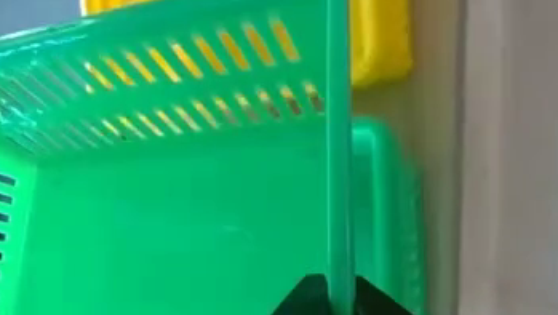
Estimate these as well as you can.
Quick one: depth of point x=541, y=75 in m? 0.331 m.
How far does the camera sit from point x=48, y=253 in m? 0.192 m.
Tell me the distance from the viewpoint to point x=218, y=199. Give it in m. 0.172 m.
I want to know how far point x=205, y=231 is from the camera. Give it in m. 0.170 m.
